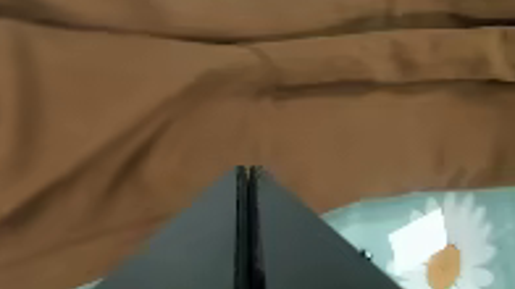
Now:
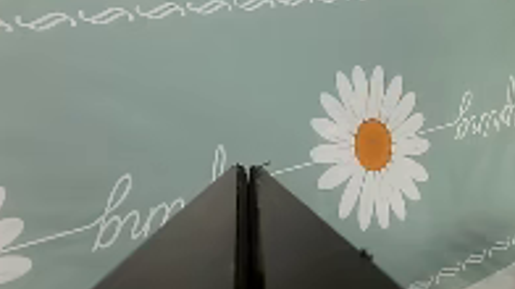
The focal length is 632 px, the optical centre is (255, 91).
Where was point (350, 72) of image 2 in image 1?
[424, 205]
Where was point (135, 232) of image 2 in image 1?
out of view
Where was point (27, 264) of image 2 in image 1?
out of view
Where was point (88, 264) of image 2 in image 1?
out of view
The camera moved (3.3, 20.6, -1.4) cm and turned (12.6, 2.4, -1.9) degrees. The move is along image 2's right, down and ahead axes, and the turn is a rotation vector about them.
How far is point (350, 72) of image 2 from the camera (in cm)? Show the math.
Same point in image 1: (424, 205)
Lens distortion: small
Corrected for the turn = (424, 205) rotated by (-12.6, -2.4, 1.9) degrees = (400, 361)
Disparity in y = 361 − 72 = 289 px
Pixels from centre = 361 − 91 = 270 px
Depth = (focal length × move down − pixels from centre × move ahead) / disparity = (632 × 20.6 − 270 × (-1.4)) / 289 = (13019.2 − (-378)) / 289 = 13397.2 / 289 = 46.4 cm
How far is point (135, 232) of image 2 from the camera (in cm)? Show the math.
Same point in image 1: out of view, so can't triangulate
Depth ≈ 35.7 cm
